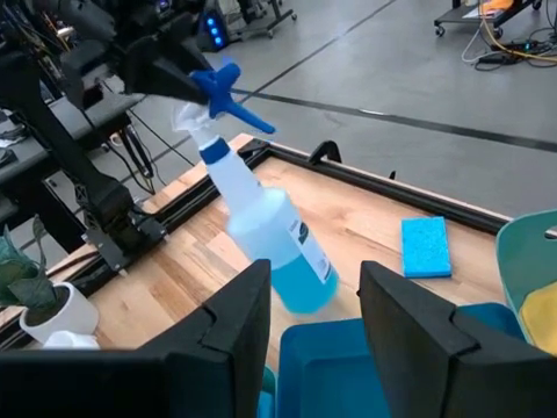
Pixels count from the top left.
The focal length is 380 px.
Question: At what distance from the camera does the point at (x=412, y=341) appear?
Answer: 0.07 meters

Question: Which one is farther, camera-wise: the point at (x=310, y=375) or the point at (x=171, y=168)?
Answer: the point at (x=171, y=168)

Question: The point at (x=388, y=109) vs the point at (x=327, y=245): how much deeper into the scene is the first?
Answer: 2.01 meters

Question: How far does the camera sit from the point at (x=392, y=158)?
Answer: 2.22 meters

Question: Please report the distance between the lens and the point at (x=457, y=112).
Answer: 2.36 meters

